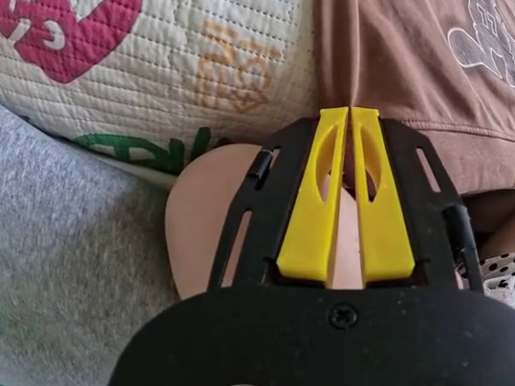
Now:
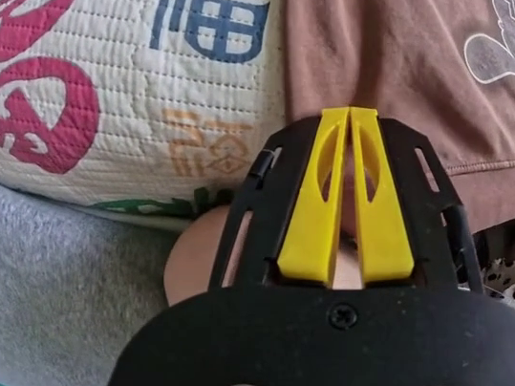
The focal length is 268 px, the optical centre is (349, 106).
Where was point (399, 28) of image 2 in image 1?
[400, 5]
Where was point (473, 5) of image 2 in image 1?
[454, 6]
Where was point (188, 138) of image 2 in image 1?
[221, 54]
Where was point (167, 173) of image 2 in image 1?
[183, 97]
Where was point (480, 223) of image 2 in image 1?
[467, 183]
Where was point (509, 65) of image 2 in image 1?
[483, 59]
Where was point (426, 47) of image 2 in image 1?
[421, 23]
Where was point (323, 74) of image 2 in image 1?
[344, 21]
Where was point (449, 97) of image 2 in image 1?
[439, 64]
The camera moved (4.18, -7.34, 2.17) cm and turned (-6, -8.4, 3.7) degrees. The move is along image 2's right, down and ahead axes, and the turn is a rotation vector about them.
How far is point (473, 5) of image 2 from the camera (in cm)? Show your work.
Same point in image 1: (454, 6)
Lens distortion: too large to triangulate
Depth by eye ≈ 32.1 cm
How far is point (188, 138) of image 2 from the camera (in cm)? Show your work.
Same point in image 1: (221, 54)
Lens distortion: too large to triangulate
Depth by eye ≈ 16.5 cm
